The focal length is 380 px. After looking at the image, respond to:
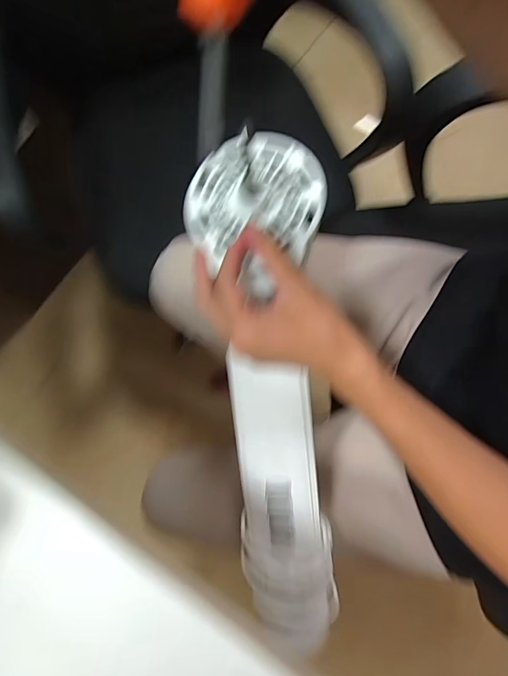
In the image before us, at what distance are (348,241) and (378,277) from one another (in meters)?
0.083

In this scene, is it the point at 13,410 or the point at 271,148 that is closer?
the point at 271,148

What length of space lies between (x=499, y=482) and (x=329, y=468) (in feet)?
0.567

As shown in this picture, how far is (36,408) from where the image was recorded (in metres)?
0.972

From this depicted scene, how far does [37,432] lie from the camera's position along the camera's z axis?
0.963m

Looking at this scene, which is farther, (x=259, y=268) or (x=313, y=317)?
(x=259, y=268)

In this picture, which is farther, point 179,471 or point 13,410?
point 13,410

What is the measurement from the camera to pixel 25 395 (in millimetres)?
965

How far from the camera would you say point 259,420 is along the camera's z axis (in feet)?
1.157

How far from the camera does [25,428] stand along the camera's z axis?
0.952 meters

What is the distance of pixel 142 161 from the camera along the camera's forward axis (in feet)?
2.488

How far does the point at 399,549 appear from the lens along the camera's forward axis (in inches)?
15.73

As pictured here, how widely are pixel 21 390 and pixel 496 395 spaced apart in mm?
1021

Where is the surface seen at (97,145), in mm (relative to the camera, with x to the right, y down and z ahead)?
(-302, -372, 733)

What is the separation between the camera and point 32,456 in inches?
37.47

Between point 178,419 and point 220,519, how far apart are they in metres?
0.613

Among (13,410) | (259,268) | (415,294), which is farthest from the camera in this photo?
(13,410)

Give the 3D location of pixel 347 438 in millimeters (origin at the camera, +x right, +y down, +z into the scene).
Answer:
(103, 111, 419)

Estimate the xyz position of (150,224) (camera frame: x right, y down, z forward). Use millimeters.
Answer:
(-228, -249, 837)

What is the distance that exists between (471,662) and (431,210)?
110.7 centimetres

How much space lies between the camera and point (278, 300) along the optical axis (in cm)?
27.7

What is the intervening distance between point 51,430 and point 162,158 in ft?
2.365

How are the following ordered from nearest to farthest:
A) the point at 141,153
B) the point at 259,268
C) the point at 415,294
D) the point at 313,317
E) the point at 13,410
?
the point at 313,317, the point at 259,268, the point at 415,294, the point at 141,153, the point at 13,410
